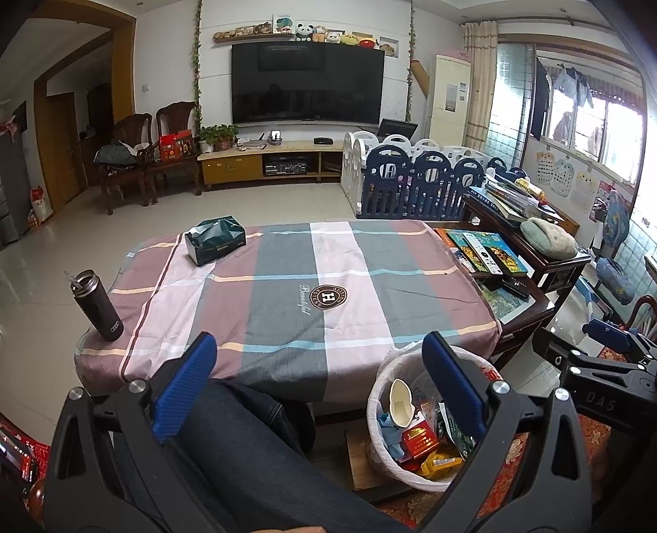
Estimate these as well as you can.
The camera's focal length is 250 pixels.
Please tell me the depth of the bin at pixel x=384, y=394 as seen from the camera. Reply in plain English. In camera coordinates, the bin at pixel x=384, y=394 has a depth of 0.38 m.
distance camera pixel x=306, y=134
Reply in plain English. The distance from the camera to pixel x=306, y=134 comes out to 2.59 m.
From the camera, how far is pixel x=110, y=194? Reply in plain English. The camera sees pixel x=110, y=194 at a depth of 2.03 m.
